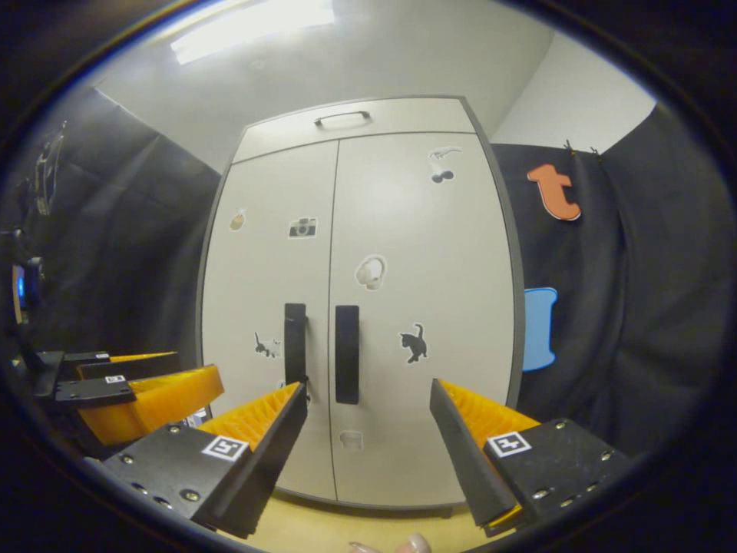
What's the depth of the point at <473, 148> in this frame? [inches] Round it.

10

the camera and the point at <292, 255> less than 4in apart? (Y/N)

N

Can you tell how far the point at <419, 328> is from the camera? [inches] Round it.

9

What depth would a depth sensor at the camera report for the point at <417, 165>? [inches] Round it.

10

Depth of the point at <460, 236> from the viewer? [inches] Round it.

9

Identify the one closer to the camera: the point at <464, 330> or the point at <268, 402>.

point at <268, 402>

